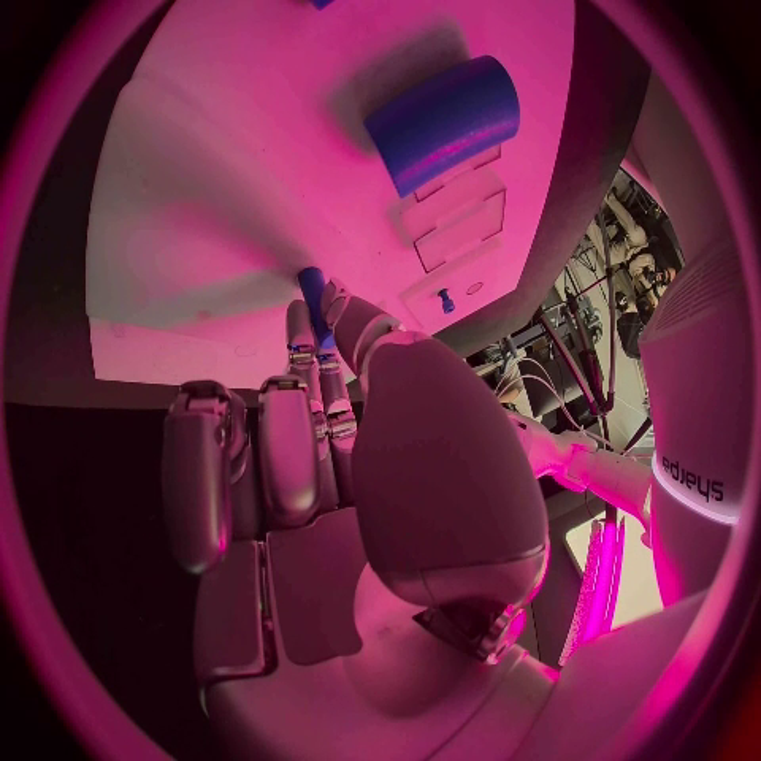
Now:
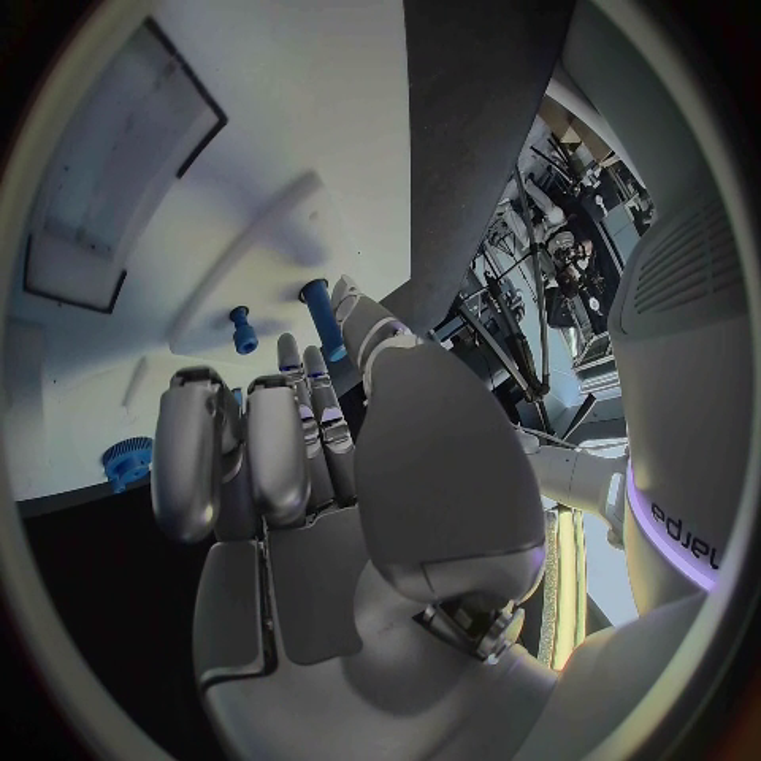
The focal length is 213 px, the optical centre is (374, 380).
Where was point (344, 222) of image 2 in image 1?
[498, 256]
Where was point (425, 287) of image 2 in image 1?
[520, 296]
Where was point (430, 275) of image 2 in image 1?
[526, 288]
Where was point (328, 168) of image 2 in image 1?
[502, 234]
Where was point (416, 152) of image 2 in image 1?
[536, 225]
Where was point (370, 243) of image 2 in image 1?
[504, 267]
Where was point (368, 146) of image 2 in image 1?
[519, 225]
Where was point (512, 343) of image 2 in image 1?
[585, 358]
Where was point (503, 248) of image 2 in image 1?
[584, 262]
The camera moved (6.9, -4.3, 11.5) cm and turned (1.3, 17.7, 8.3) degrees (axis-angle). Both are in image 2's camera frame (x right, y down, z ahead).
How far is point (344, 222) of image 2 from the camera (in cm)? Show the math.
Match in image 1: (498, 256)
Lens distortion: too large to triangulate
Estimated depth ≈ 10.9 cm
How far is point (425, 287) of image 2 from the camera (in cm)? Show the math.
Match in image 1: (520, 296)
Lens distortion: too large to triangulate
Estimated depth ≈ 29.2 cm
